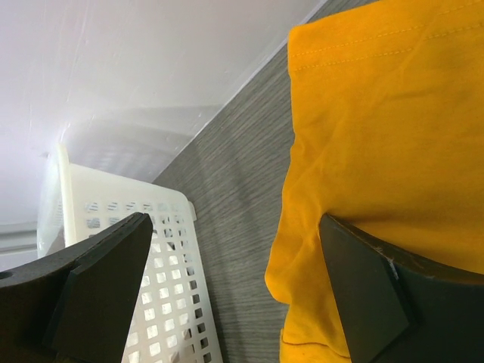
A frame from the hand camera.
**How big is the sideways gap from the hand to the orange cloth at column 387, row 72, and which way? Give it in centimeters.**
I'd say 6.6cm to the right.

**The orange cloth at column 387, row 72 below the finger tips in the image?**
No.

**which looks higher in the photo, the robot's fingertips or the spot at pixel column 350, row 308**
In the photo, the robot's fingertips appear higher than the spot at pixel column 350, row 308.

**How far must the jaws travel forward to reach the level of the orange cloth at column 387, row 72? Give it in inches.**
Approximately 1.4in.

